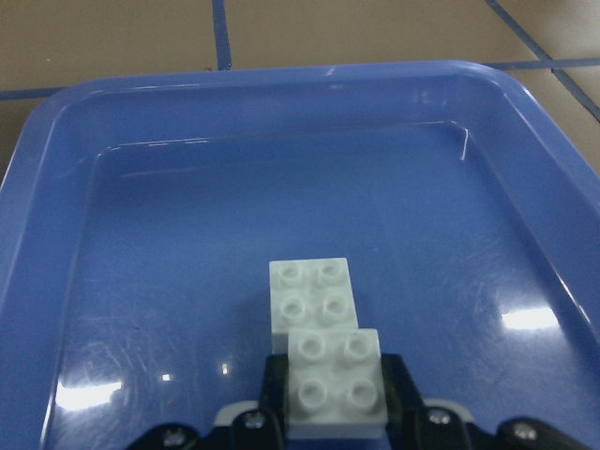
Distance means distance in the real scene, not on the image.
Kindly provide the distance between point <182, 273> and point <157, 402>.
roughly 2 in
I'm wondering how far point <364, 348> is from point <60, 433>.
roughly 4 in
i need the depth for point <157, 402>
roughly 6 in
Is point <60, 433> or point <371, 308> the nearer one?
point <60, 433>
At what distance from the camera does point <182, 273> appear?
roughly 8 in
